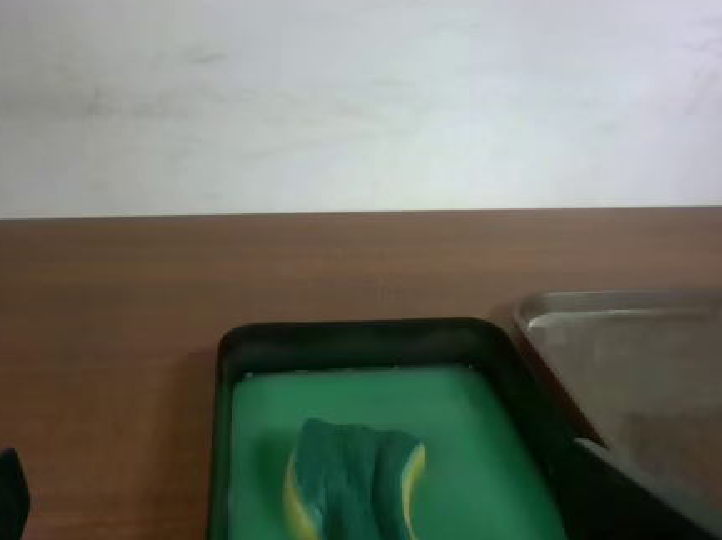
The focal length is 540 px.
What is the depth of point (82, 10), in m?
0.512
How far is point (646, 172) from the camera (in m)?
0.636
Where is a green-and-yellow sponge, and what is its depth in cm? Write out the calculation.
Position in the image: (355, 465)
Opposite edges: (284, 500), (409, 500)
Span in the image = 409 - 284 = 125 px
Real span ≈ 6.0 cm
Distance = focal length × real span / span in the image = 540 × 6.0 / 125 = 25.9 cm
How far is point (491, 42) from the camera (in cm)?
55.9
